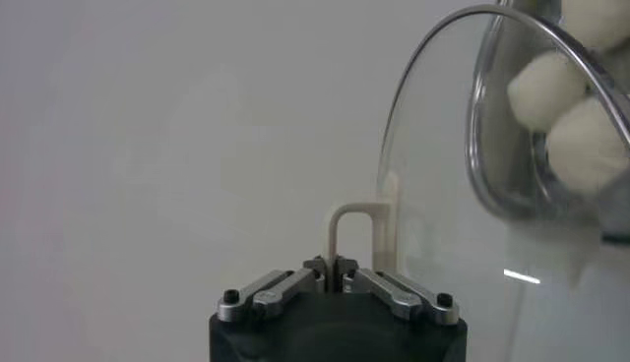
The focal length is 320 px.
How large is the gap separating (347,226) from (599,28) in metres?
0.410

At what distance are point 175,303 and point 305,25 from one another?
54.0cm

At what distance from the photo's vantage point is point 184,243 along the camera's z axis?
22.59 inches

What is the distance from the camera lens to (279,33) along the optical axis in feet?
1.802

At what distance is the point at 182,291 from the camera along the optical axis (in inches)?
22.79

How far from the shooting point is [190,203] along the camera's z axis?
22.40 inches

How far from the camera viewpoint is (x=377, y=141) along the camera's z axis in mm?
555

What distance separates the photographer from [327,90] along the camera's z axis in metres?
0.554

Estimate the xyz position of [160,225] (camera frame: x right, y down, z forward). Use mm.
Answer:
(-276, 77, 572)

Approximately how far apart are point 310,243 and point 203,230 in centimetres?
19.1

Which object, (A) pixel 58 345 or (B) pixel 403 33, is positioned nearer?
(B) pixel 403 33

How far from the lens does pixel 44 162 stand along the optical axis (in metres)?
0.568

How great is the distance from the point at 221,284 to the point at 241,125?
28.5 cm

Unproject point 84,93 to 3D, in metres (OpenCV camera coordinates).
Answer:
(-0.405, -0.154, 0.559)

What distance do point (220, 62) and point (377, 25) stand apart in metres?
0.275

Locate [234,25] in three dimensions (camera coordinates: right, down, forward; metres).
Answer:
(-0.140, -0.268, 0.549)

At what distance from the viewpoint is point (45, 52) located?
55.3 cm

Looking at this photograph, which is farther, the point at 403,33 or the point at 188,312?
the point at 188,312

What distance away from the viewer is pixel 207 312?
0.581 meters

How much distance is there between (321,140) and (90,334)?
0.551 m
